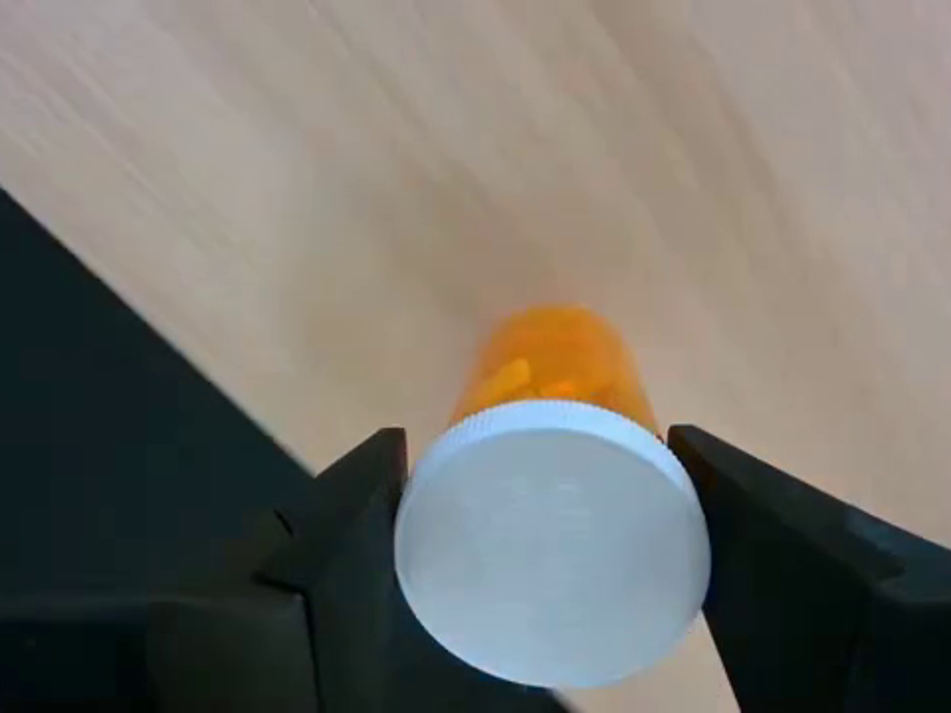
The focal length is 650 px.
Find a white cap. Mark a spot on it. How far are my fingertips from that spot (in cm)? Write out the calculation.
Where the fingertips would meet: at (555, 462), depth ~ 10.9 cm
White cap: at (555, 547), depth ~ 8.8 cm
Forward = object depth - fingertip depth = 8.8 - 10.9 = -2.1 cm
Right of the fingertips ~ -0.2 cm
Down from the fingertips ~ 0.8 cm
Total distance = sqrt(forward**2 + right**2 + down**2) = sqrt((-2.1)**2 + (-0.2)**2 + 0.8**2) = 2.3 cm
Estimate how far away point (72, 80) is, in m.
0.147
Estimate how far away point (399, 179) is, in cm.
15.5
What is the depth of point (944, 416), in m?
0.176
